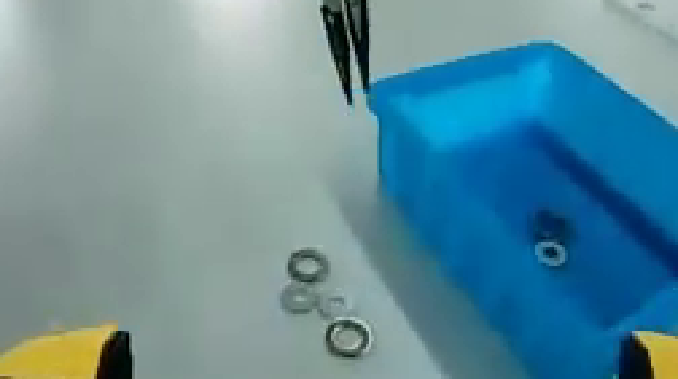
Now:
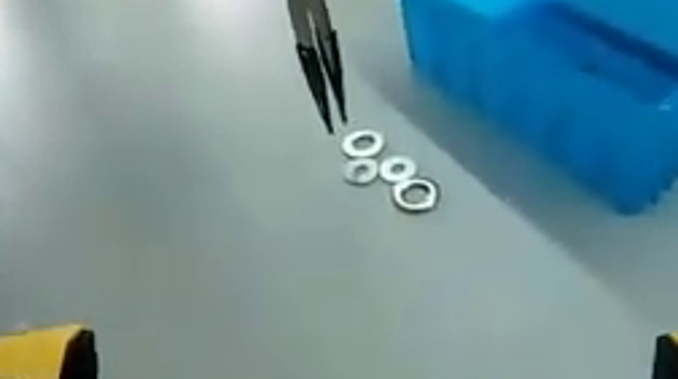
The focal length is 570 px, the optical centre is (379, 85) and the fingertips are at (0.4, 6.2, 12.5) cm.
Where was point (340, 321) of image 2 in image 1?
out of view
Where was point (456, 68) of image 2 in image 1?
[421, 204]
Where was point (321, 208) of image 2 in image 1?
[252, 325]
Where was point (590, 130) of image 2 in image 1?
[538, 320]
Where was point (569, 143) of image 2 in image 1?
[516, 322]
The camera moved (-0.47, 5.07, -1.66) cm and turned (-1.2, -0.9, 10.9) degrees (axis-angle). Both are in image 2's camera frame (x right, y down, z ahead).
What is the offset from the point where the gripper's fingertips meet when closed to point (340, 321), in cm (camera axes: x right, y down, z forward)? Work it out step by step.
Match in image 1: out of view, so can't triangulate
Depth by eye ≈ 18.3 cm
Right of the camera ≈ -1.4 cm
Down from the camera ≈ 8.1 cm
From the fingertips = (right, down, depth) - fingertips = (-1.4, 8.1, 18.3) - (0.4, 6.2, 12.5) = (-1.8, 1.9, 5.8) cm
Would closing now pinch that exact spot? no
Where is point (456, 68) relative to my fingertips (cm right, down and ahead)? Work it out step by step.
Match in image 1: (421, 204)
Lens distortion: small
Without the rotation = (421, 204) rotated by (1.2, 0.9, -10.9) degrees = (450, 181)
Shift in y = 181 - 68 = 113 px
Pixels from centre = 181 - 85 = 96 px
Depth = (focal length · move down - pixels from centre · move ahead) / shift = (570 · 5.07 - 96 · (-1.66)) / 113 = (2889.9 - (-159.36)) / 113 = 3049.26 / 113 = 27.0 cm
Right of the camera = (x - centre x) · depth / focal length = (456 - 379) · 27.0 / 570 = 3.6 cm
Down from the camera = (y - centre y) · depth / focal length = (68 - 85) · 27.0 / 570 = -0.8 cm
From the fingertips = (right, down, depth) - fingertips = (3.6, -0.8, 27.0) - (0.4, 6.2, 12.5) = (3.2, -7.0, 14.5) cm
Would closing now pinch that exact spot? no
